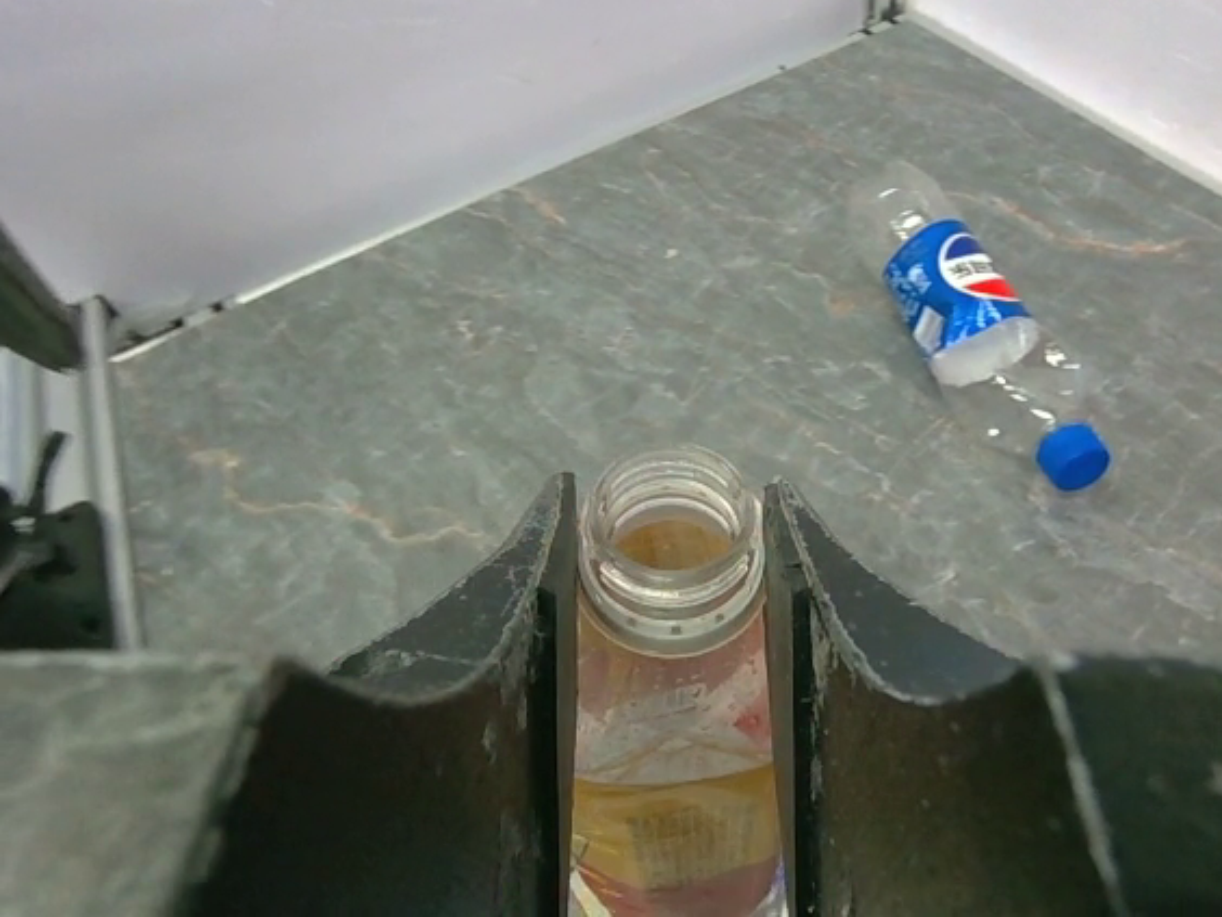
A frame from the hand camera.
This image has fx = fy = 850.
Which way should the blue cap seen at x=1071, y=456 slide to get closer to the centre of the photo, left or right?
left
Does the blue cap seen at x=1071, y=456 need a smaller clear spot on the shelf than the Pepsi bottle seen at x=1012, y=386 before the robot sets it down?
yes
